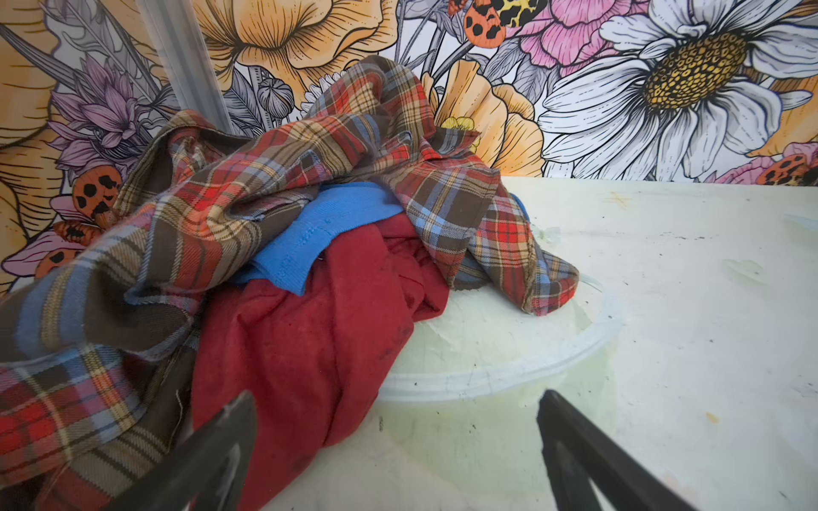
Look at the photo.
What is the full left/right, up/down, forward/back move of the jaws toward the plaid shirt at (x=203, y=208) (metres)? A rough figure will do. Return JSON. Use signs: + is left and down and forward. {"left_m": 0.11, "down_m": -0.03, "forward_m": 0.09}
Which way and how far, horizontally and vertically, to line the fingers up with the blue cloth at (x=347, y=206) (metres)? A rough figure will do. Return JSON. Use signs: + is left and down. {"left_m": 0.04, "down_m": -0.02}
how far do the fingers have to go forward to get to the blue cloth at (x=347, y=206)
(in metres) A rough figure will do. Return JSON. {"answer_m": 0.14}
